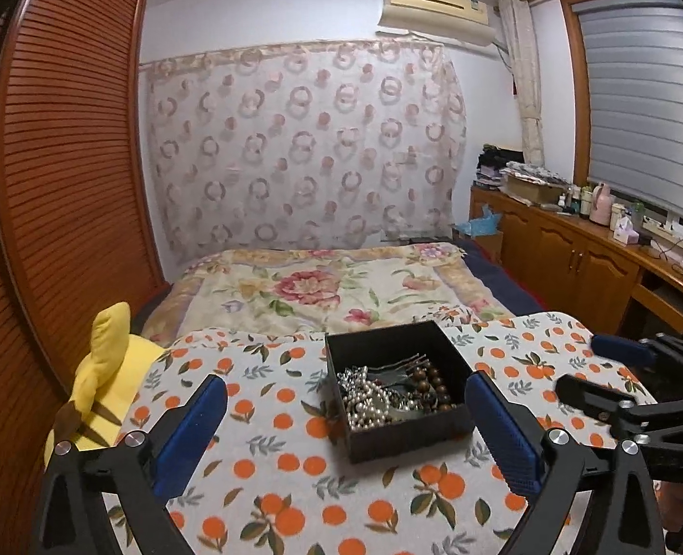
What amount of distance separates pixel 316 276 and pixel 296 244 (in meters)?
0.980

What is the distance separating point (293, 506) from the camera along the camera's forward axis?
18.9 cm

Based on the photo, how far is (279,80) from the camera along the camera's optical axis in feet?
5.485

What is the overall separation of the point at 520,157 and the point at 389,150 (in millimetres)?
1021

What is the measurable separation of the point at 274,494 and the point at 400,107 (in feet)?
7.272

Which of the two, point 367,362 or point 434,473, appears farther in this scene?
point 367,362

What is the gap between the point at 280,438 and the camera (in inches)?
10.05

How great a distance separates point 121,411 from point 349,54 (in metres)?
2.250

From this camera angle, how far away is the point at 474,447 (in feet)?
0.760

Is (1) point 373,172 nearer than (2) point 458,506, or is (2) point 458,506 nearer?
(2) point 458,506

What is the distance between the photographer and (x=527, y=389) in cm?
28.9

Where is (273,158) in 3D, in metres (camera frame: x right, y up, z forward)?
(-0.466, 0.821, 1.897)

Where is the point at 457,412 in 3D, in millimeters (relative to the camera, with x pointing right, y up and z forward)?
(99, -114, 221)

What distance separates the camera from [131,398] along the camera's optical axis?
40.9 centimetres

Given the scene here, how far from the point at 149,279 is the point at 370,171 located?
1595 mm

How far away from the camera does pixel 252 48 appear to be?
153.0 centimetres

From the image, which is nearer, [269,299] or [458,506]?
[458,506]

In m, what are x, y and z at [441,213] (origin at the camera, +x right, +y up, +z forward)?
(0.773, 0.502, 2.183)

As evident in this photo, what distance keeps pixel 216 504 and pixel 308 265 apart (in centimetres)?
119.3

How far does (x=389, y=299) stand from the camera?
1.068 m

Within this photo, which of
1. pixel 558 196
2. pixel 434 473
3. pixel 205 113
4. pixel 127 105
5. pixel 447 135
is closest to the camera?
pixel 434 473

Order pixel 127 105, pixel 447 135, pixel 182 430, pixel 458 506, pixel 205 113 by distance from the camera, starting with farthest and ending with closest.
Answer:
1. pixel 447 135
2. pixel 205 113
3. pixel 127 105
4. pixel 458 506
5. pixel 182 430

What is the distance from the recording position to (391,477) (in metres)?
0.214
